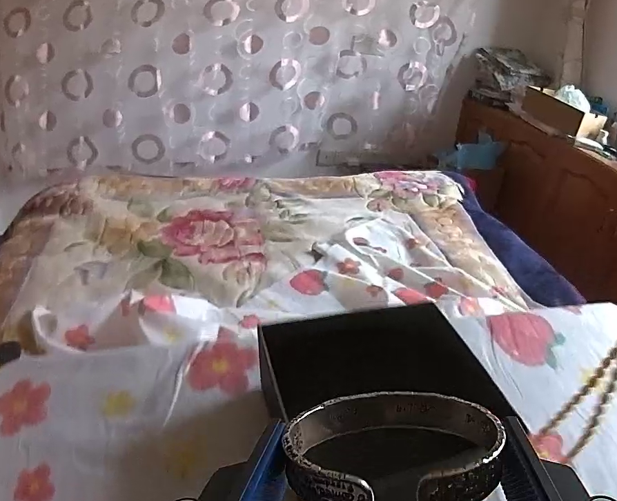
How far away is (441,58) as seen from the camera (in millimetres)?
1918

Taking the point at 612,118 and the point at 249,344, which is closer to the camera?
the point at 249,344

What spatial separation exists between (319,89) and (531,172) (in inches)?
40.95

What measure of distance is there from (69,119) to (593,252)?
2.293m

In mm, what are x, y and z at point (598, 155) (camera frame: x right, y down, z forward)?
(1105, -425, 1367)

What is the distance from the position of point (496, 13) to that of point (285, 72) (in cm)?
114.4

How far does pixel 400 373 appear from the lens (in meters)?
0.296

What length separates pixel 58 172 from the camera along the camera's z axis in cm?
178.6

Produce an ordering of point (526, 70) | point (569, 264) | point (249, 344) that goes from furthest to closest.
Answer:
point (526, 70)
point (569, 264)
point (249, 344)

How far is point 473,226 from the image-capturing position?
3.767 ft

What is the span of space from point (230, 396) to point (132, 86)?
182.5cm

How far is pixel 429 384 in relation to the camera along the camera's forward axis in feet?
0.938

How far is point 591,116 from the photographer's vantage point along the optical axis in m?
1.412

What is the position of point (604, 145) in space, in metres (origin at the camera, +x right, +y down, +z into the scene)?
(1.210, -0.501, 1.443)

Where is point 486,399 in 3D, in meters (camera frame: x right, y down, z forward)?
(0.107, 0.090, 0.229)

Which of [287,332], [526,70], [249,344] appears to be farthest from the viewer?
[526,70]

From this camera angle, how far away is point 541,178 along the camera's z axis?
159.0 cm

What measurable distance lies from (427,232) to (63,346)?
35.42 inches

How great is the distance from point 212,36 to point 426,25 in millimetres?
994

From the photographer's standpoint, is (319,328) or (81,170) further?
(81,170)

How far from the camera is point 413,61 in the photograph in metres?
1.910

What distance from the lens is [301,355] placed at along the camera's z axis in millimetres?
279

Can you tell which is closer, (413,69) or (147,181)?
(147,181)
